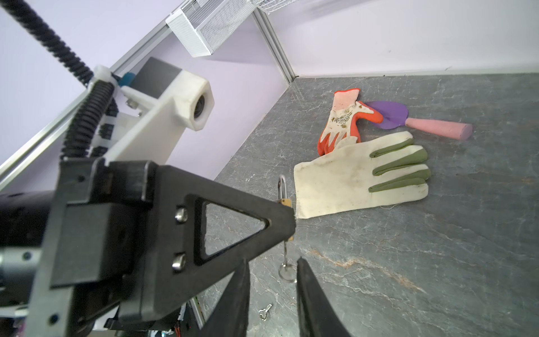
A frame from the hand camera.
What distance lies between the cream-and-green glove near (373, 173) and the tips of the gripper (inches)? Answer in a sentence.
Distance from the claw tips to the cream-and-green glove near (373, 173) is estimated at 13.3 inches.
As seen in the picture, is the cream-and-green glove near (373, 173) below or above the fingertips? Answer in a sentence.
In the picture, the cream-and-green glove near (373, 173) is above the fingertips.
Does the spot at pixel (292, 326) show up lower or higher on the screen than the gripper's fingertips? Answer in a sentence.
In the 2D image, the spot at pixel (292, 326) appears lower than the gripper's fingertips.
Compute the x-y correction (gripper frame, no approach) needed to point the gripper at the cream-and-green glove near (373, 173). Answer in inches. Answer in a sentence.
The alignment correction needed for the cream-and-green glove near (373, 173) in the end effector's frame is 7.8 inches right and 3.8 inches down.
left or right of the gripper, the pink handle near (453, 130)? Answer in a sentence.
Relative to my fingers, the pink handle near (453, 130) is on my right.
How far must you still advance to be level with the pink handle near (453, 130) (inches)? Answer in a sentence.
In the gripper's forward direction, the gap from the tips to the pink handle near (453, 130) measures 9.2 inches.
